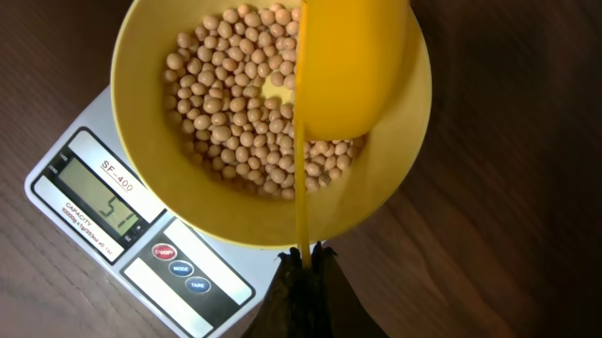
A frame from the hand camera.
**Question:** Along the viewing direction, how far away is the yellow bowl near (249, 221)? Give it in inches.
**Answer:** 5.2 in.

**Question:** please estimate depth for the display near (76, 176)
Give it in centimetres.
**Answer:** 17.7 cm.

